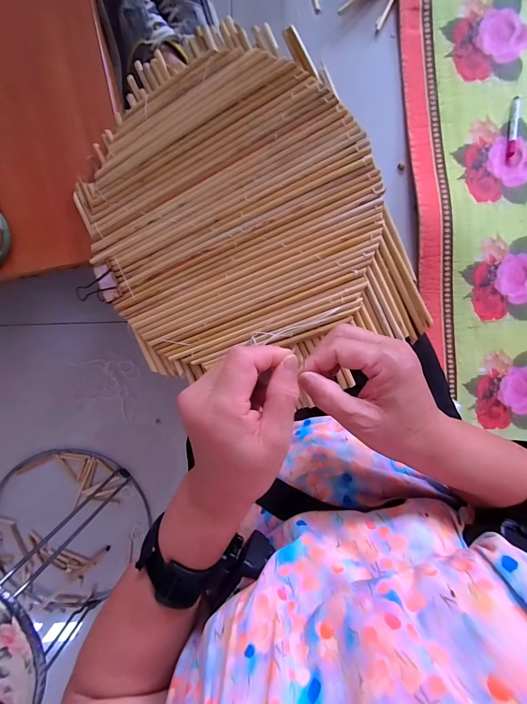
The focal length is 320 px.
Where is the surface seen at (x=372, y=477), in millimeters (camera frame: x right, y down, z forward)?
(99, 114, 291)

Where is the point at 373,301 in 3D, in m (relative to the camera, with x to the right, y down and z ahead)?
(0.125, -0.057, 0.363)

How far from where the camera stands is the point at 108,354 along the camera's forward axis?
67.8 centimetres

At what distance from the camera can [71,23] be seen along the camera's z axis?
0.413 m

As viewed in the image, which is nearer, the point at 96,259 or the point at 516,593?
the point at 516,593

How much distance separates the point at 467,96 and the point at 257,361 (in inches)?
30.09

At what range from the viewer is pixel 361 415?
0.218 meters

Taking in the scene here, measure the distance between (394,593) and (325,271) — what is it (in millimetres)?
288

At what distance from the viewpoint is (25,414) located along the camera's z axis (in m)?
0.712

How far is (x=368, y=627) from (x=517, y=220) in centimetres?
75.9

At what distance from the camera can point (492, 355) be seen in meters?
0.655

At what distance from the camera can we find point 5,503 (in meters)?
0.712

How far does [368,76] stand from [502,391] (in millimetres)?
698

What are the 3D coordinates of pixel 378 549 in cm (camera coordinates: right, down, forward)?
(8.4, 14.3, 23.3)

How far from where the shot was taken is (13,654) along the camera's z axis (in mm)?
394

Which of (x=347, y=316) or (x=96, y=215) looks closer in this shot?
(x=347, y=316)

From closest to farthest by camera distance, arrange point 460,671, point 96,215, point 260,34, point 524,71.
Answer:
point 460,671, point 260,34, point 96,215, point 524,71

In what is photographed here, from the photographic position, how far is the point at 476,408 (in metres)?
0.666

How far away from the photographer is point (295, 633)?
0.201m

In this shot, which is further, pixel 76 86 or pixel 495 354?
pixel 495 354

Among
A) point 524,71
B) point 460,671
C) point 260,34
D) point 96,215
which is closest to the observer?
point 460,671

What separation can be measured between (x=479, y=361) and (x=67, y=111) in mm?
815

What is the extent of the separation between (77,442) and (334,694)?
678 millimetres
